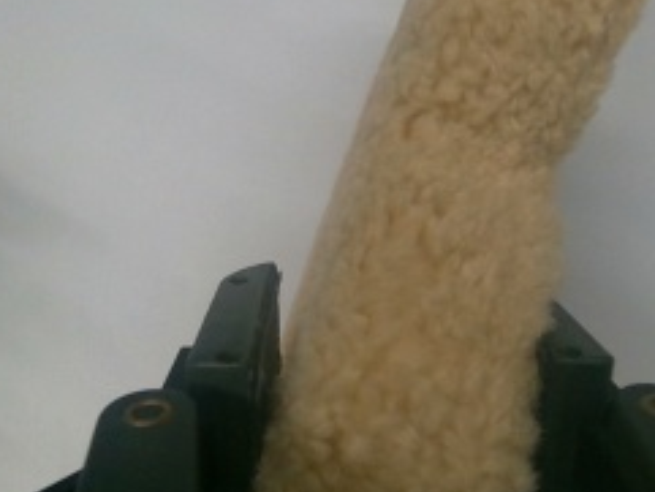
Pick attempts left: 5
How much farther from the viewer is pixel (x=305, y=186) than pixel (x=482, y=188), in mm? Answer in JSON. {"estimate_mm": 128}
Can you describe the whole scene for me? A tan, fleecy object extends from the bottom of the view up towards the top right, between two dark gripper fingers. The background is a plain, pale whitish surface. The image is slightly blurry and nothing else stands out.
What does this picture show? It shows a fuzzy tan item between the dark jaws of a gripper, against a plain pale background.
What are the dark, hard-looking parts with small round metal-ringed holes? Gripper fingers
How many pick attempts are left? There are 5 pick attempts left.
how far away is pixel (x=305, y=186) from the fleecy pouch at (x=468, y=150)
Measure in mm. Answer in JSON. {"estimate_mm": 130}
